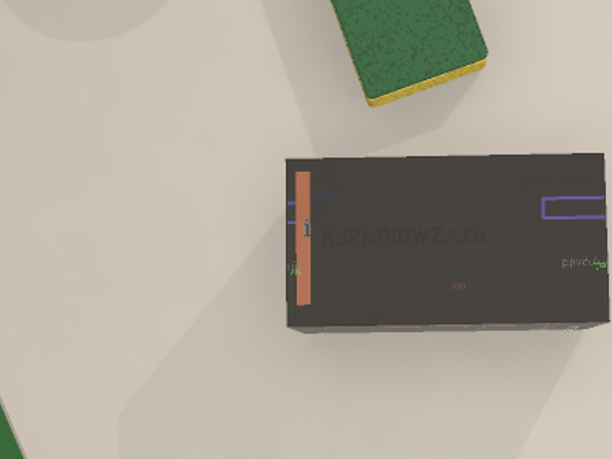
(1) Range to the box @ 447,243?
A) 76.6 cm B) 52.6 cm
Solution: B
(2) Judge whether point 588,190 lies more than 110 cm away from the camera.
A) Yes B) No
Solution: B
(3) Point 591,312 — depth?
A) 51.8 cm B) 96.0 cm C) 329.2 cm D) 177.8 cm
Solution: A
(4) Give me the depth of point 385,274.
A) 52.7 cm B) 111.8 cm C) 237.1 cm
Solution: A
(5) Length of the straight line joining point 127,271 and the box @ 447,243?
A) 11.6 cm B) 16.8 cm
Solution: B
